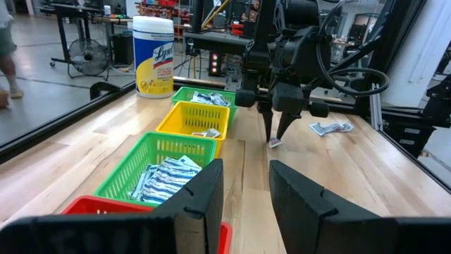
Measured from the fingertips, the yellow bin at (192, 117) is 42 centimetres away.
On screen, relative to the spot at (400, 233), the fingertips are higher.
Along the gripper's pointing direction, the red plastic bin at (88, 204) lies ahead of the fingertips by 9 centimetres.
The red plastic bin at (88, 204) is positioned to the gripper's left.
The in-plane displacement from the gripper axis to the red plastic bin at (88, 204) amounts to 15 centimetres to the left and 9 centimetres down.
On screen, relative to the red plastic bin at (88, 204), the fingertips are higher.
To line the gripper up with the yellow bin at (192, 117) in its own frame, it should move 9 centimetres to the left and 10 centimetres down.
